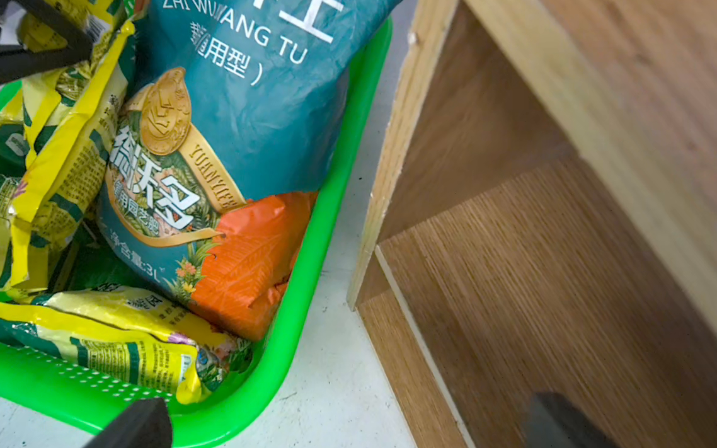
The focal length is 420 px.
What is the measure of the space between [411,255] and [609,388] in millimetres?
100

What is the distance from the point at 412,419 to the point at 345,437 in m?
0.052

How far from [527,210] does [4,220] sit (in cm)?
34.3

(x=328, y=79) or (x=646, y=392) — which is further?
(x=328, y=79)

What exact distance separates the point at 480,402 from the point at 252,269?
15.7 centimetres

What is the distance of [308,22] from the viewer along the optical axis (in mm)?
222

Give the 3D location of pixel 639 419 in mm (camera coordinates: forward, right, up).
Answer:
(194, 119, -76)

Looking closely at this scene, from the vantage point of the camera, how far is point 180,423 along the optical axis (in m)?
0.248

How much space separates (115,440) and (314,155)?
0.661 feet

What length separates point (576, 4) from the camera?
62 mm

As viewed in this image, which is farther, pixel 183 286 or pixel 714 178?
pixel 183 286

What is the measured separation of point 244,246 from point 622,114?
0.240 meters

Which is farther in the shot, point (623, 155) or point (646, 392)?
point (646, 392)

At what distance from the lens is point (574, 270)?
21.4cm

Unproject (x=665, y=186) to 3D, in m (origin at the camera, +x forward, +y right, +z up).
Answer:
(0.058, 0.041, 0.005)

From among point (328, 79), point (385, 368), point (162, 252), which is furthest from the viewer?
point (385, 368)

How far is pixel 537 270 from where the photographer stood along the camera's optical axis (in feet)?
0.697

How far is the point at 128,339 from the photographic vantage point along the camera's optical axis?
0.848 feet

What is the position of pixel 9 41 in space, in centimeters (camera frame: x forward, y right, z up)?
(25.0, -22.1, 10.8)

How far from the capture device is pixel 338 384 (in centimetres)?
35.2

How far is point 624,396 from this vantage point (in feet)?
0.645

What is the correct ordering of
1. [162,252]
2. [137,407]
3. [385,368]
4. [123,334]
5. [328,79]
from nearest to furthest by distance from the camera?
1. [137,407]
2. [328,79]
3. [123,334]
4. [162,252]
5. [385,368]

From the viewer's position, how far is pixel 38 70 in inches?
9.78
